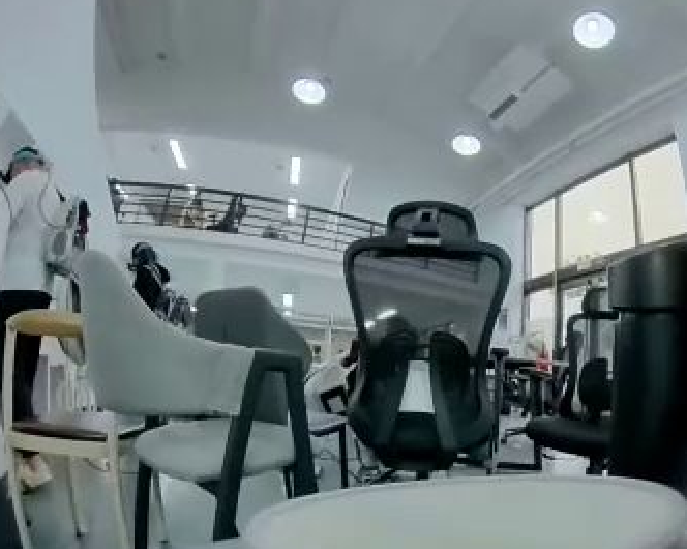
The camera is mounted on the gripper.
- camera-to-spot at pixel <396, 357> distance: 94 cm
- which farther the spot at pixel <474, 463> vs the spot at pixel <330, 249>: the spot at pixel <330, 249>
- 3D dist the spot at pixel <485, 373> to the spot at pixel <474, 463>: 131 cm
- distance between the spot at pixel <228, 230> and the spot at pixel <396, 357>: 565 cm
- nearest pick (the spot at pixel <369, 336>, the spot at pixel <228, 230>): the spot at pixel <369, 336>
